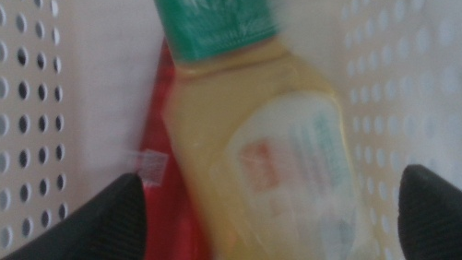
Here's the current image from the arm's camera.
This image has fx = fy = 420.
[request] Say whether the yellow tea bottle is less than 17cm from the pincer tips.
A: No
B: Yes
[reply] B
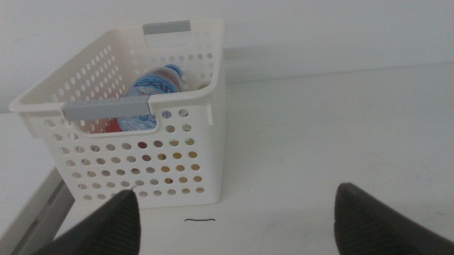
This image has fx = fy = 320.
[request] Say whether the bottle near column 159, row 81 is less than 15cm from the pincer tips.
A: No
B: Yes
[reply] A
